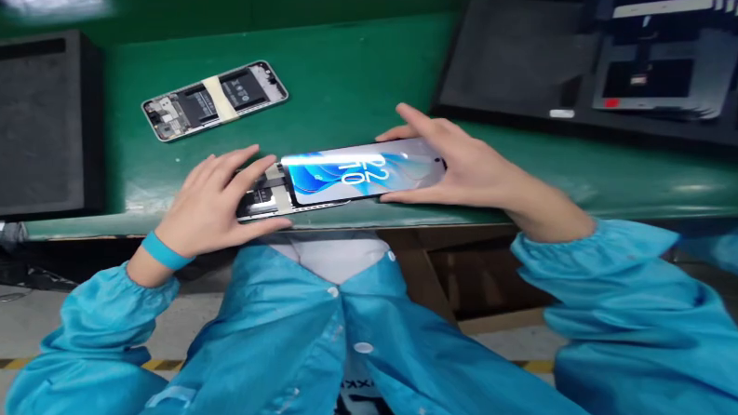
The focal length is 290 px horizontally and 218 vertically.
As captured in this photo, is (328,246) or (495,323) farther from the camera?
(495,323)

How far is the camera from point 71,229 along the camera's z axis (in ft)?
0.843

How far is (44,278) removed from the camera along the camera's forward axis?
0.437m

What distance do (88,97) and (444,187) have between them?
1.350ft

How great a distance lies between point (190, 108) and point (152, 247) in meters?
0.220

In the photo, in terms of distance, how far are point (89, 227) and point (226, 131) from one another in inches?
9.09

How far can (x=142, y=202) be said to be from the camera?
0.906 feet

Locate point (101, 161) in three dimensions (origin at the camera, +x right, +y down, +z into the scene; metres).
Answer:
(-0.314, -0.074, 0.265)

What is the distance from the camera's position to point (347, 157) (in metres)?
0.317

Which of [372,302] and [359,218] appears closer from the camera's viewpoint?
[359,218]

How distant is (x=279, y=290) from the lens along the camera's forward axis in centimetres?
43.3

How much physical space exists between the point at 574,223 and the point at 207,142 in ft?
1.215

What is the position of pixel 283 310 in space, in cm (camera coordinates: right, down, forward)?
(-11.7, 19.5, 40.5)

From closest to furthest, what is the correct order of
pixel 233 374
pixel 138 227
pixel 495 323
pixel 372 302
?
pixel 233 374, pixel 138 227, pixel 372 302, pixel 495 323

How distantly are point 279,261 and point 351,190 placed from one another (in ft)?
0.759

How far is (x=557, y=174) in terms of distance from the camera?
15.83 inches

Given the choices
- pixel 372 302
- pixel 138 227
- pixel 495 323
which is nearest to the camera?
pixel 138 227

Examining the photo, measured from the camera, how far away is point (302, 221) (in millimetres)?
320

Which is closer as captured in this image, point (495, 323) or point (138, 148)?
point (138, 148)

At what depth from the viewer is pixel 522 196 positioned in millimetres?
318

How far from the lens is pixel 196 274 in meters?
0.873

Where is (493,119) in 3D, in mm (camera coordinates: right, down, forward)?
(128, -130, 387)

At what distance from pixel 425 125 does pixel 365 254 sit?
0.866 feet
